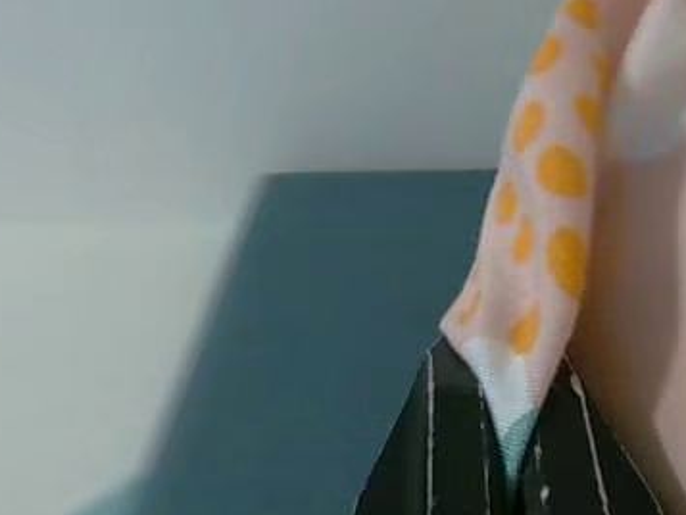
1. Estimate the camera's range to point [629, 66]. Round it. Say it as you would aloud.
Ten centimetres
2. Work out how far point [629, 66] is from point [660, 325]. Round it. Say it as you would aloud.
Three centimetres
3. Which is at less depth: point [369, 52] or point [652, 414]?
Point [652, 414]
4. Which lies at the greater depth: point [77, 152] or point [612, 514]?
Point [77, 152]
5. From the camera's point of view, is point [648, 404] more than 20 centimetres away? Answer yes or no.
No
